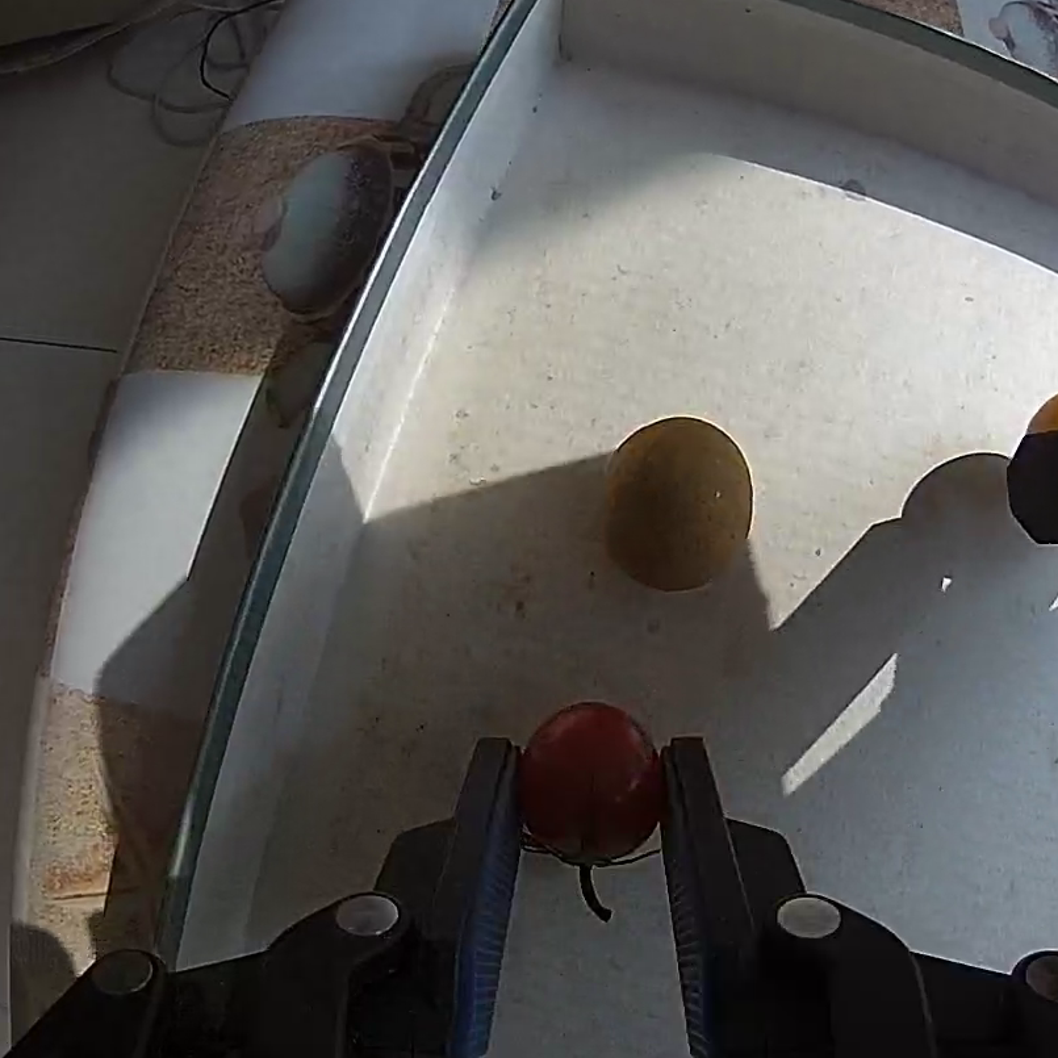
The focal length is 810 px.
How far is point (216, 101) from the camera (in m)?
0.822
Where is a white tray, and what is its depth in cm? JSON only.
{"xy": [851, 25], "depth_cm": 13.6}
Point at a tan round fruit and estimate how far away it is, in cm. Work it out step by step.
Location: (680, 505)
Edge pixels: (678, 415), (678, 592)
Size in the image = 592 - 415 = 177 px
Physical size ≈ 2.7 cm
Distance = focal length · physical size / size in the image = 810 · 2.7 / 177 = 12.4 cm
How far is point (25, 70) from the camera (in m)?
0.825
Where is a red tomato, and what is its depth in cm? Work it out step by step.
Location: (590, 777)
Edge pixels: (551, 855), (630, 715)
Size in the image = √((630 - 551)² + (855 - 715)²) = 161 px
Physical size ≈ 2.3 cm
Distance = focal length · physical size / size in the image = 810 · 2.3 / 161 = 11.6 cm
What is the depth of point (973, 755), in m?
0.135
